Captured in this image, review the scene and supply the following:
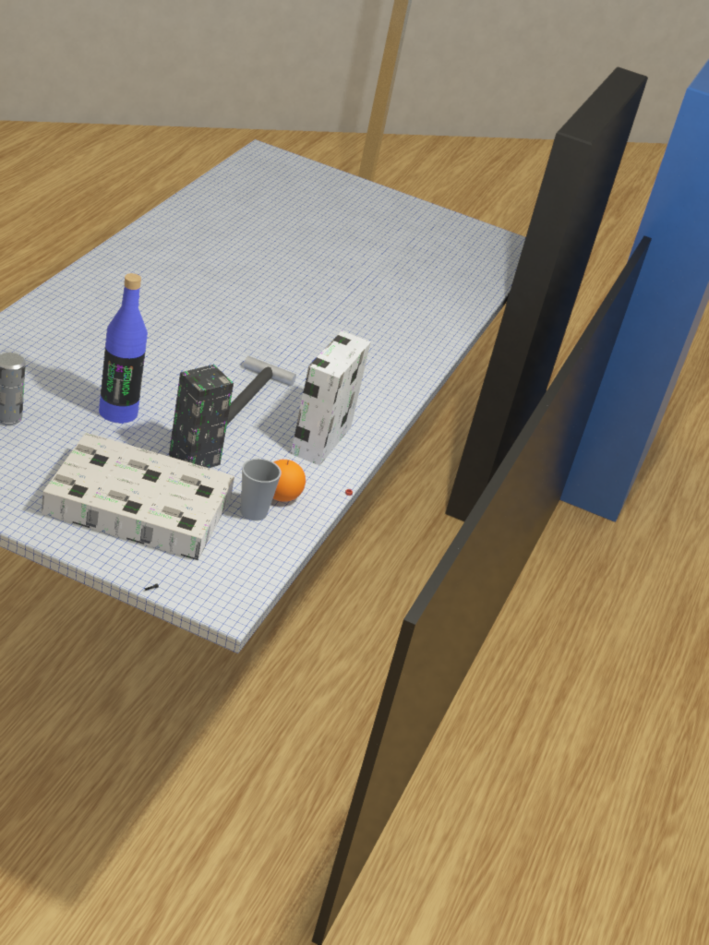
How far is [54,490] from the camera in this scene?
240.3 cm

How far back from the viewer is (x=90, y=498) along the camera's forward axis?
240.4 cm

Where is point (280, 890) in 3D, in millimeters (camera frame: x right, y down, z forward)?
(-141, 795, 2648)

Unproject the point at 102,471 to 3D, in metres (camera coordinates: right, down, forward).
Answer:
(-0.449, -0.002, 2.471)

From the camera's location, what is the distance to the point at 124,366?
260.5cm

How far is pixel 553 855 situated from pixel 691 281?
142.4 centimetres

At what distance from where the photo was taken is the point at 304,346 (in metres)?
3.037

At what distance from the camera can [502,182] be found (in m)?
5.519

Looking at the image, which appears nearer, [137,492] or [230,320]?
[137,492]

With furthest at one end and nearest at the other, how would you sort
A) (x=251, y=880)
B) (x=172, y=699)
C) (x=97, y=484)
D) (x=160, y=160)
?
(x=160, y=160), (x=172, y=699), (x=251, y=880), (x=97, y=484)

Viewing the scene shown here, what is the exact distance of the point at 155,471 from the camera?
250.0cm

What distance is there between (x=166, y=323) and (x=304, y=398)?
52.1cm

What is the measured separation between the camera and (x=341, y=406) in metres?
2.673

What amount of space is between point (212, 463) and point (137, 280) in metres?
0.369

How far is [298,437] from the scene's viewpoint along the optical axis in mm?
2680

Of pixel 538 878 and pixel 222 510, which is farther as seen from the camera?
pixel 538 878

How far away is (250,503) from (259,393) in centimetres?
42.2
